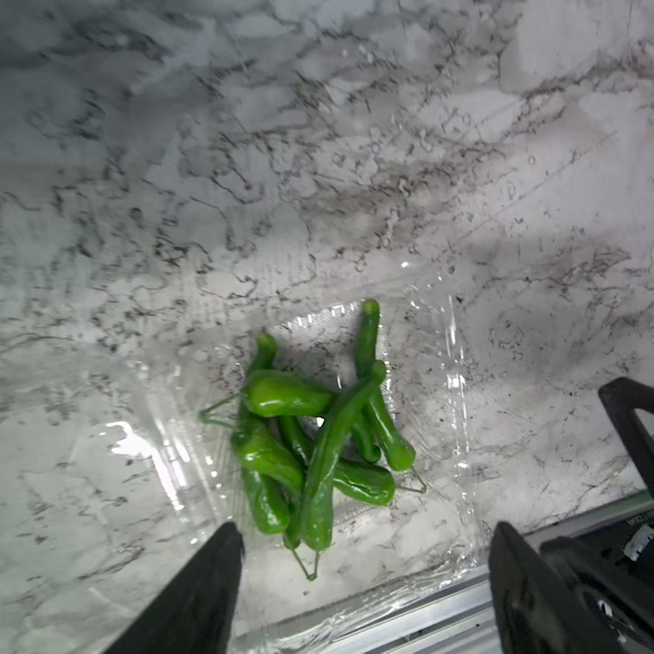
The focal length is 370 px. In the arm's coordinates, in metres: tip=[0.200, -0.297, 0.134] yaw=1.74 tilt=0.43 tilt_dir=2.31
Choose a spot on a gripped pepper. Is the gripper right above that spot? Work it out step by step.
Gripped pepper: pixel (333, 434)
Where the gripper would land: (289, 400)
Error right in the picture: about 0.021 m
Error up in the picture: about -0.020 m
Picture right, in the arm's axes = (cos(yaw), sin(yaw)) = (cos(1.74), sin(1.74)) = (-0.168, 0.986)
Picture up, in the arm's axes = (-sin(yaw), cos(yaw)) = (-0.986, -0.168)
Move = error right * picture right + error up * picture up = 0.021 * (-0.168, 0.986) + (-0.020) * (-0.986, -0.168) = (0.016, 0.024) m
Target = tip + move = (0.200, -0.297) + (0.016, 0.024) = (0.216, -0.273) m
Distance to move = sqrt(0.016^2 + 0.024^2) = 0.029 m
Lined up (within 0.02 m)? 0.029 >= 0.02, so no
